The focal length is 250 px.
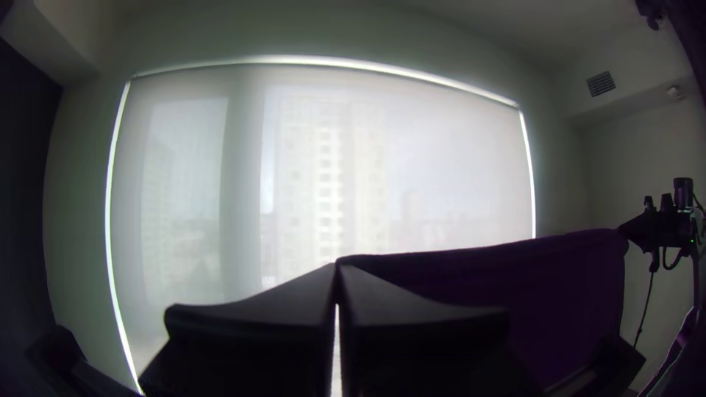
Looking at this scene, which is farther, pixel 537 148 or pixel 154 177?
pixel 537 148

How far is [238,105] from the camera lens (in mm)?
734

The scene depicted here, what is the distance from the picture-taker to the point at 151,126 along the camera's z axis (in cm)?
69.7

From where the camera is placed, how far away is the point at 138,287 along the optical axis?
27.24 inches

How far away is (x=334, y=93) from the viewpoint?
2.518 feet

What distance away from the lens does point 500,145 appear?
2.734 feet

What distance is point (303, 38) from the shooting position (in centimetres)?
74.4

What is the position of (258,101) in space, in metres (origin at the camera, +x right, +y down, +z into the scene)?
(-0.246, -0.326, 0.741)

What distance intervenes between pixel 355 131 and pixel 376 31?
16.57 inches

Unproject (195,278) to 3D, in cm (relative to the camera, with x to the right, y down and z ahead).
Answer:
(-45.6, 24.5, 71.6)

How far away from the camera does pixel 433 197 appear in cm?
79.6

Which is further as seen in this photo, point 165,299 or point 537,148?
point 537,148

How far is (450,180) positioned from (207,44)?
1.00m

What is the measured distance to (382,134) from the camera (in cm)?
78.2

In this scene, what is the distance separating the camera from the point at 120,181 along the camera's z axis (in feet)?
2.24

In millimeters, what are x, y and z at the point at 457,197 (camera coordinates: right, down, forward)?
(424, -21, 807)

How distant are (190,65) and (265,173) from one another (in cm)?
50.9

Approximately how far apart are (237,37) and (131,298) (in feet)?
3.46

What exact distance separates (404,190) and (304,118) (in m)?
0.39

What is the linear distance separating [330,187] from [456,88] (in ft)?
2.02
